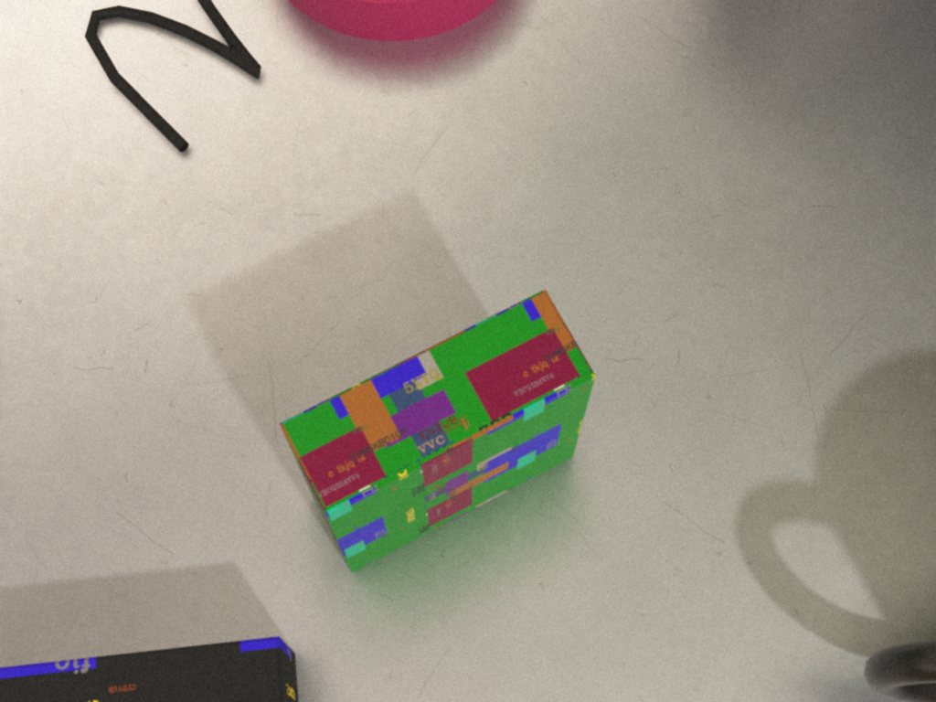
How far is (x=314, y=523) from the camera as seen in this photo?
45.4 centimetres

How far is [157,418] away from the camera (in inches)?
18.26

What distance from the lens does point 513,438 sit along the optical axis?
395mm

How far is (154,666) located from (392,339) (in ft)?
0.411

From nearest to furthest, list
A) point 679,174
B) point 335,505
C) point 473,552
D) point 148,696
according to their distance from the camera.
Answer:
point 335,505
point 148,696
point 473,552
point 679,174

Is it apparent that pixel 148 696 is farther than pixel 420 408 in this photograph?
Yes

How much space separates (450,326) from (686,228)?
0.081 m

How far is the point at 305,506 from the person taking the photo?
0.456 m

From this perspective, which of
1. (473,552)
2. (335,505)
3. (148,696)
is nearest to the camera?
(335,505)

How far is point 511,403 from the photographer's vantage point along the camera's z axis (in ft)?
1.230

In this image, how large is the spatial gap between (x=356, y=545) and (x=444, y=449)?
0.059 m

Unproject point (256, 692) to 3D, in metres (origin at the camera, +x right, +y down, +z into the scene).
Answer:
(-0.055, 0.089, 0.400)

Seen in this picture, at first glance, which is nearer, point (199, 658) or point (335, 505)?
point (335, 505)

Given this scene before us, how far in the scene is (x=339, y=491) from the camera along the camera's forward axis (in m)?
0.368

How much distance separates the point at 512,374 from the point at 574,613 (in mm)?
101

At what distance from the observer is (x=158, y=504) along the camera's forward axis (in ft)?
1.496

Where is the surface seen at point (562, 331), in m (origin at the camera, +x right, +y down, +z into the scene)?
(0.023, -0.005, 0.380)

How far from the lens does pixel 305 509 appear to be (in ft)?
1.495

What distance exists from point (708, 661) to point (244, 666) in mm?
134

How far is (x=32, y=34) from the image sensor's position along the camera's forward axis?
503mm

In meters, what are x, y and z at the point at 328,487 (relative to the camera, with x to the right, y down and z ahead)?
(-0.033, 0.033, 0.369)
